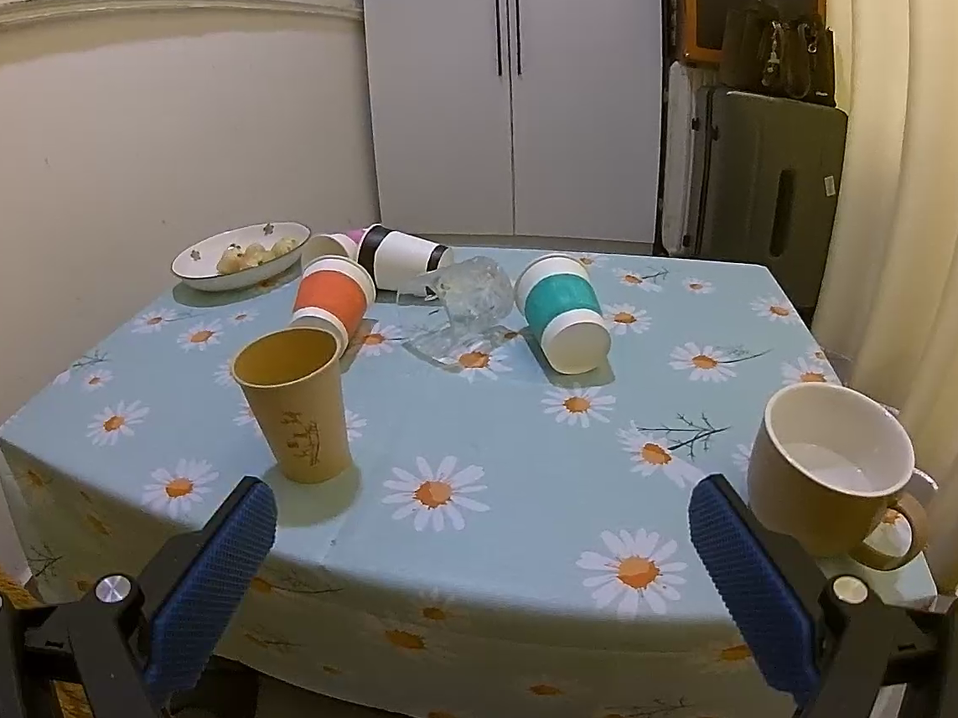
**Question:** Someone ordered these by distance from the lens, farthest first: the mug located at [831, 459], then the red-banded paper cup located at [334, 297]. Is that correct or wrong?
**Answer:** wrong

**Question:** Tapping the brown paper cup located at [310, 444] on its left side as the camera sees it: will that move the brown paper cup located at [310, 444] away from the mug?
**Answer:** no

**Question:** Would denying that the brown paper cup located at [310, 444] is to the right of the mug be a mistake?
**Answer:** no

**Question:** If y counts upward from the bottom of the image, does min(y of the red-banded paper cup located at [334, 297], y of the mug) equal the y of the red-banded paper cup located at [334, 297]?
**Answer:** no

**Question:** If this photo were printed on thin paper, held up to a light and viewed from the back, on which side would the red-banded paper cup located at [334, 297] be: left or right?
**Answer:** right

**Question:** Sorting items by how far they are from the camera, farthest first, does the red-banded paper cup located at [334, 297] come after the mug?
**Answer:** no

